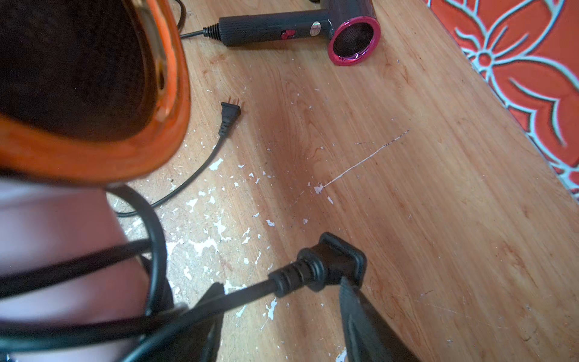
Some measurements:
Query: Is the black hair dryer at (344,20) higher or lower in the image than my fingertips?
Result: higher
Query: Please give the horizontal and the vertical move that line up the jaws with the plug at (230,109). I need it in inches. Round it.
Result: 3 inches left / 2 inches up
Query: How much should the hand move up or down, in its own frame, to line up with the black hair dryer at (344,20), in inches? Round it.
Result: 6 inches up
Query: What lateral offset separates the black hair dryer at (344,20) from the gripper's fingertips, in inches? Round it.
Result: 3 inches right
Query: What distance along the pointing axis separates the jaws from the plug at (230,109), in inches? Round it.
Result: approximately 9 inches
